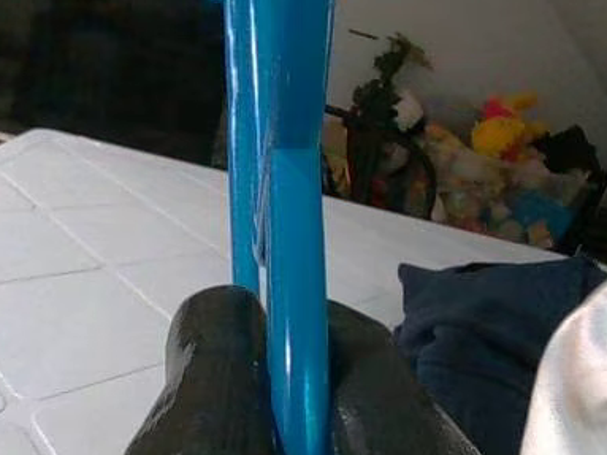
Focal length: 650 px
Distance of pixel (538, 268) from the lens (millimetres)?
316 mm
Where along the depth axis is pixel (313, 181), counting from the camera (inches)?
2.9 in
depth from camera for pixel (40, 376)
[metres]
0.266 m
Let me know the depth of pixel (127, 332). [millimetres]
327 mm
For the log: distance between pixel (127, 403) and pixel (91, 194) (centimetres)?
30.4 cm
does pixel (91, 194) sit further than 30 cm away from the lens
Yes
